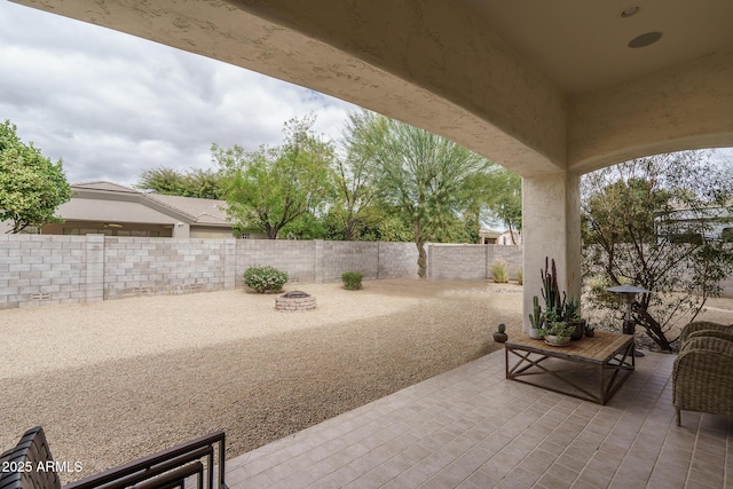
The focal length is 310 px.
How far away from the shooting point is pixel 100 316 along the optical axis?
6090mm

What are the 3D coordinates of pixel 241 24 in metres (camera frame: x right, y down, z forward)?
(-0.58, -1.02, 1.42)

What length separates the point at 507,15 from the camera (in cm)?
255

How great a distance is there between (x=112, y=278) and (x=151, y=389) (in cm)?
612

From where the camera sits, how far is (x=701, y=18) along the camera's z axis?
2555 mm

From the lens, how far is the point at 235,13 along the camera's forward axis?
52.7 inches

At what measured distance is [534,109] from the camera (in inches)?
131

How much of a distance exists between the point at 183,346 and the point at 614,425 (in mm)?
5065

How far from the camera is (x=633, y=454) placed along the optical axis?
2043mm

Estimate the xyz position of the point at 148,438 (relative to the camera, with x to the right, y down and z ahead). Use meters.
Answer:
(-1.63, 1.45, 2.29)

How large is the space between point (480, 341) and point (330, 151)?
10446mm

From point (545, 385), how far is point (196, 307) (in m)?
6.98

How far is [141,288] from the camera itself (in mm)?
7965

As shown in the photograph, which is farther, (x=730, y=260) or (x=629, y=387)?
(x=730, y=260)

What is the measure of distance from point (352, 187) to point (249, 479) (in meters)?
12.6

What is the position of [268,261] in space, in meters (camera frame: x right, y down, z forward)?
(-3.26, 0.57, 10.20)

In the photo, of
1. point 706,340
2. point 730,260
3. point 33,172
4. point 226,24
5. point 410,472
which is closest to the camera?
point 226,24

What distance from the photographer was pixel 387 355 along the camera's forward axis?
417cm

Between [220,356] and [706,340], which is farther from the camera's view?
[220,356]

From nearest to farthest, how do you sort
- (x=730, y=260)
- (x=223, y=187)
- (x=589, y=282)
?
(x=730, y=260) < (x=589, y=282) < (x=223, y=187)

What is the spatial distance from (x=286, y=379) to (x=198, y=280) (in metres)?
6.78

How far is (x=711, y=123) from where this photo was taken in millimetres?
3066
